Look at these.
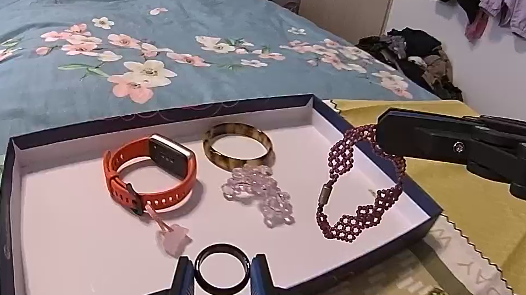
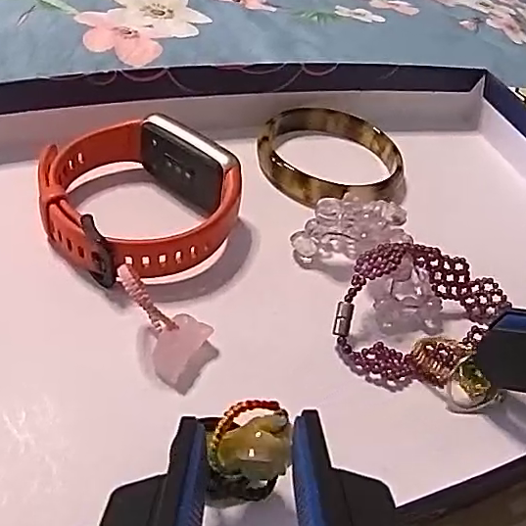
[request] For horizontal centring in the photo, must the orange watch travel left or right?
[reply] Right.
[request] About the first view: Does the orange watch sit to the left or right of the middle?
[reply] Left.
